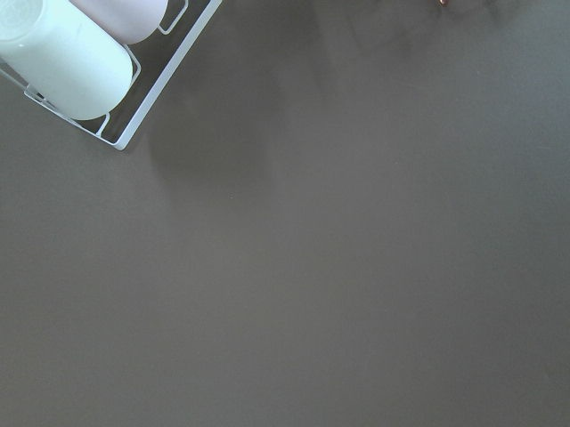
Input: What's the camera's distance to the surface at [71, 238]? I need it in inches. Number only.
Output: 16.1
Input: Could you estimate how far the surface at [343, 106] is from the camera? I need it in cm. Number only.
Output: 39.9
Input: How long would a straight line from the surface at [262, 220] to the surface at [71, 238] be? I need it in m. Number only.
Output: 0.192
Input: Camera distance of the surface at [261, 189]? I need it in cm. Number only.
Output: 39.2
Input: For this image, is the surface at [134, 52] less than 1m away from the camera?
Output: yes
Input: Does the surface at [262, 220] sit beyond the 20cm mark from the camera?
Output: yes
